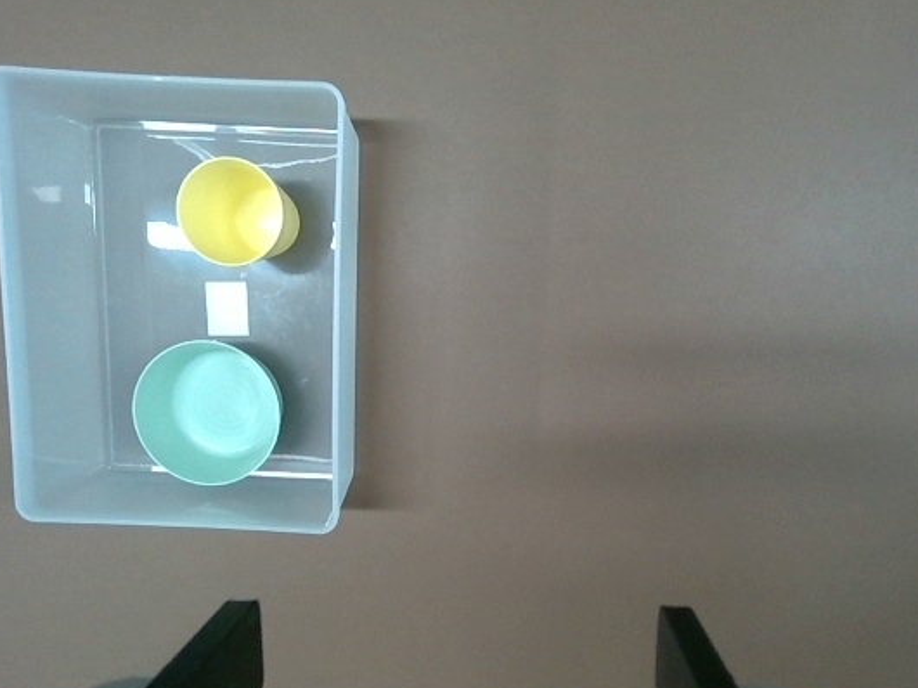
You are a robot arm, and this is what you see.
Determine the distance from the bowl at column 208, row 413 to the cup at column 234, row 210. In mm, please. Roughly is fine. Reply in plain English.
approx 175 mm
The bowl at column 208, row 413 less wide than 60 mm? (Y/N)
N
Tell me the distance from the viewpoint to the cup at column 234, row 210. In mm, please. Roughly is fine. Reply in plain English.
Depth: 553 mm.
